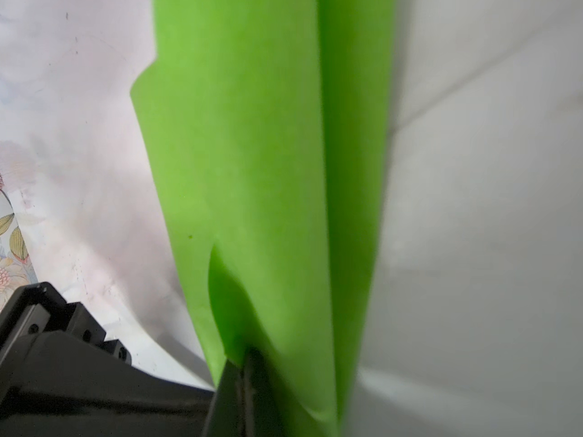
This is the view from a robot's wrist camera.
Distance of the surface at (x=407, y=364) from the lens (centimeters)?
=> 6.7 centimeters
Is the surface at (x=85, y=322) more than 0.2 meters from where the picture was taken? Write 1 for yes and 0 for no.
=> 0
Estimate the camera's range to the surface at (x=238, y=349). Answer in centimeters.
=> 9.3 centimeters
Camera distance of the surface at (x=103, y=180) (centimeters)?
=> 14.0 centimeters
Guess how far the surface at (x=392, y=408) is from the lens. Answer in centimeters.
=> 7.4 centimeters
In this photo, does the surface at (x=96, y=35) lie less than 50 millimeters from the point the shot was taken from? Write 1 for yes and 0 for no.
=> 0
